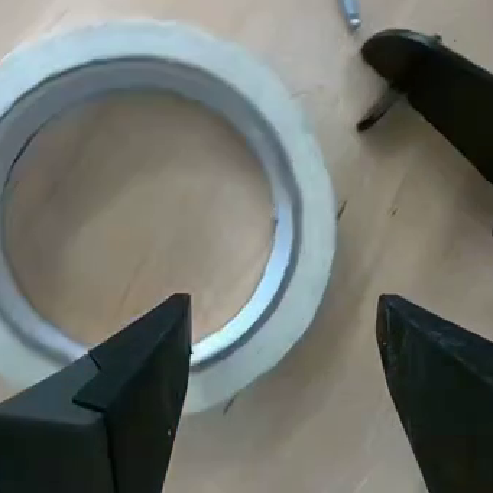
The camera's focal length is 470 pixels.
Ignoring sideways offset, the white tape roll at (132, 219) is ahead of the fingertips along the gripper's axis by 1.1 in.
